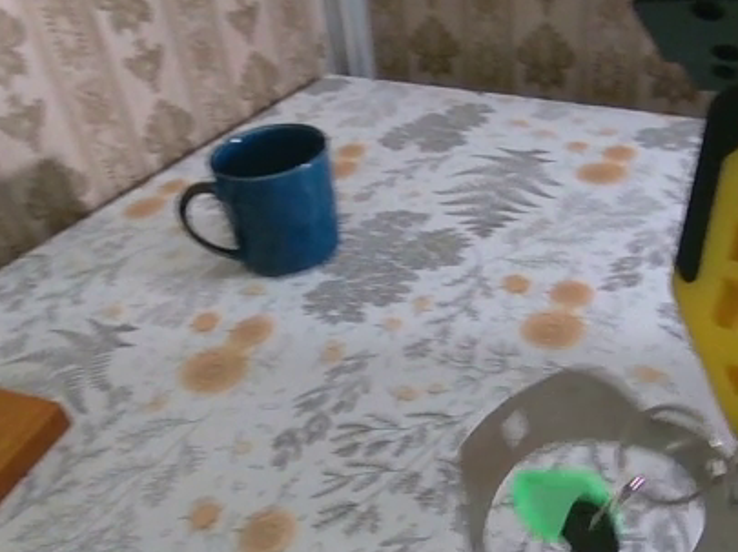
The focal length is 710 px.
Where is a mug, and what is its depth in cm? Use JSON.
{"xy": [272, 186], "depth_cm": 48.2}
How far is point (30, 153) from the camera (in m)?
0.614
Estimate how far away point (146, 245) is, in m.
0.605
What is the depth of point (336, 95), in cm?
81.6
